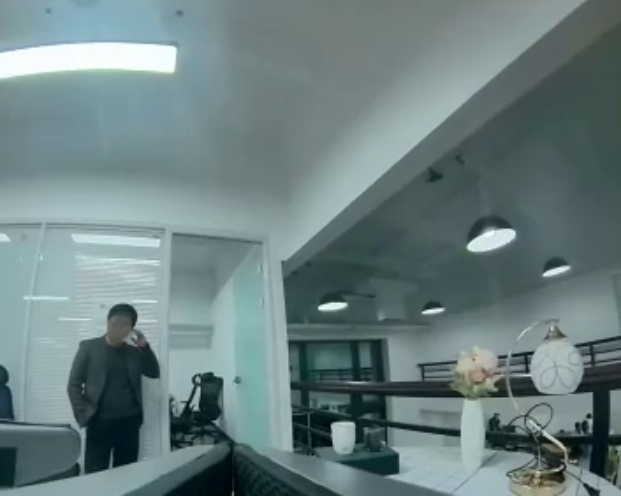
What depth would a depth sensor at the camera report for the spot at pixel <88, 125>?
The spot at pixel <88, 125> sits about 1.95 metres away.
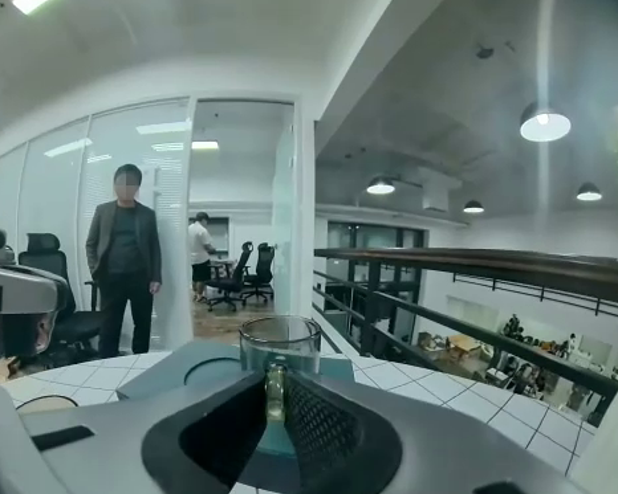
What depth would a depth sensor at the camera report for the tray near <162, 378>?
The tray near <162, 378> sits about 0.15 metres away.
